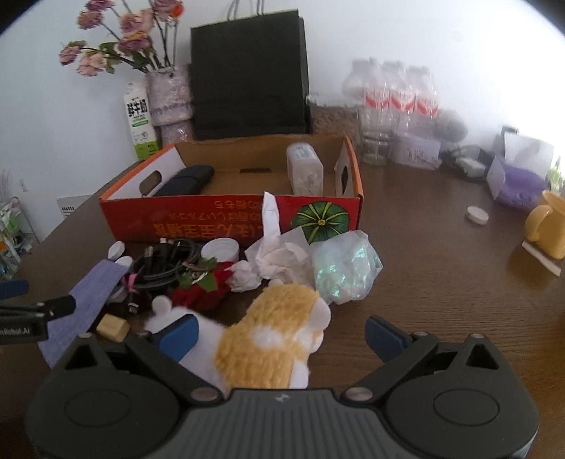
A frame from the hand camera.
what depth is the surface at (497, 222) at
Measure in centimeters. about 32.6 centimeters
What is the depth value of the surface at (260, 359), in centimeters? about 13.5 centimeters
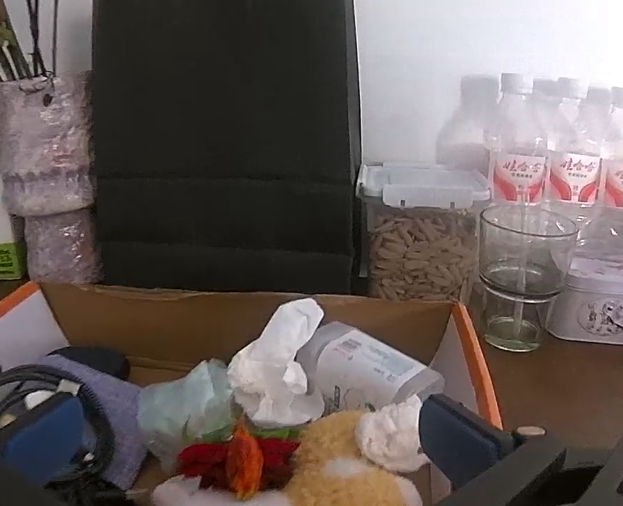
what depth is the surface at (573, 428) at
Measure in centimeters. about 31.6 centimeters
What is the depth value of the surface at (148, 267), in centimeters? about 50.0 centimeters
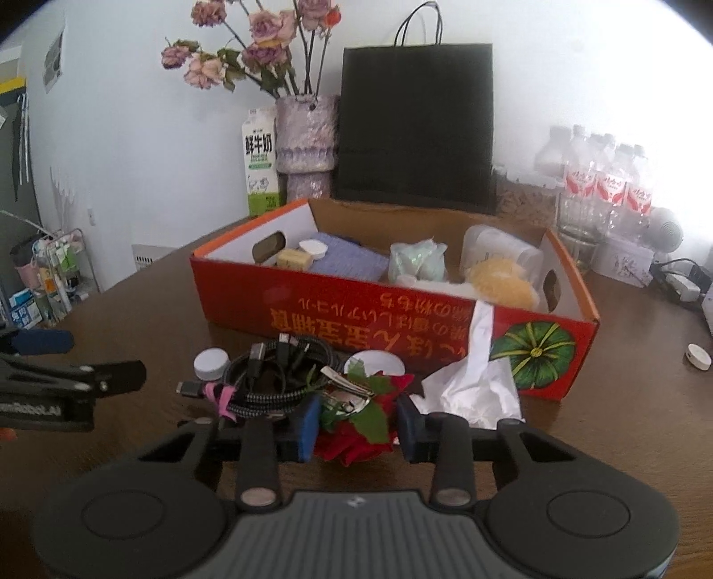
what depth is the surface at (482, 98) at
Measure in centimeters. about 37.4 centimeters
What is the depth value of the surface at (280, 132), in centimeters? about 52.4 centimeters
